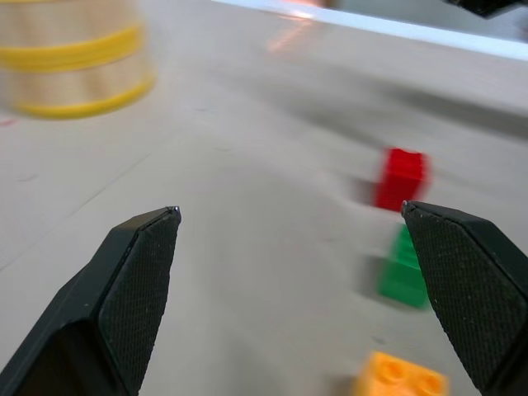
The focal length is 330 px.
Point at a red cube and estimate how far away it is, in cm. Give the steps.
Position in the image: (404, 177)
Edge pixels: (382, 175), (424, 186)
Size in the image = √((424 - 382)² + (186 - 175)²) = 43 px
Physical size ≈ 3.0 cm
Distance from the camera = focal length × physical size / size in the image = 330 × 3.0 / 43 = 23.0 cm
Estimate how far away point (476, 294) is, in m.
0.068
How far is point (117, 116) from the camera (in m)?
0.359
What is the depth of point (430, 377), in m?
0.134
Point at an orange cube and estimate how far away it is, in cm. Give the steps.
Position in the image: (388, 375)
Edge pixels: (361, 374), (439, 374)
Size in the image = 439 - 361 = 78 px
Physical size ≈ 3.2 cm
Distance from the camera = focal length × physical size / size in the image = 330 × 3.2 / 78 = 13.5 cm
